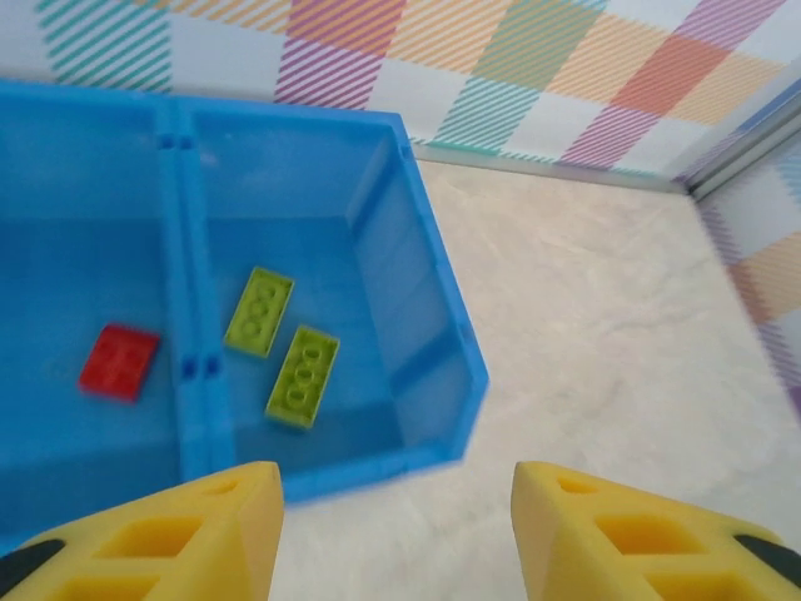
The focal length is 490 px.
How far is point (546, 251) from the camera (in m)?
0.512
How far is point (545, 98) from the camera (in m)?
0.511
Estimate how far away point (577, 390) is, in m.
0.445
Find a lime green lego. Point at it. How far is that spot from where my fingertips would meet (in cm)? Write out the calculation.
Where the fingertips would meet: pixel (397, 488), depth ≈ 9.3 cm
Lime green lego: pixel (295, 397), depth ≈ 33.2 cm
Ahead = object depth - fingertip depth = 33.2 - 9.3 = 23.9 cm
Right of the fingertips ≈ -6.7 cm
Down from the fingertips ≈ 2.9 cm
Distance = √(ahead² + right² + down²) = √(23.9² + (-6.7)² + 2.9²) = 25.0 cm
